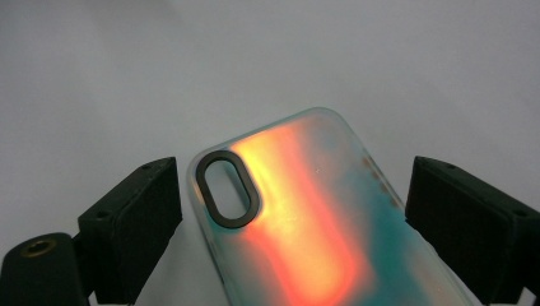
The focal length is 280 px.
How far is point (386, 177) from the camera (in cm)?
12.5
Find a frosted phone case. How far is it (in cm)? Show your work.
Position in the image: (321, 246)
Edge pixels: (220, 273), (399, 202)
Size in pixels = √((399 - 220)² + (273 - 202)²) = 193 px
Actual size ≈ 8.0 cm
Distance = focal length · actual size / size in pixels = 280 · 8.0 / 193 = 11.6 cm
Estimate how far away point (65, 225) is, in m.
0.108
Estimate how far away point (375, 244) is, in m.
0.112
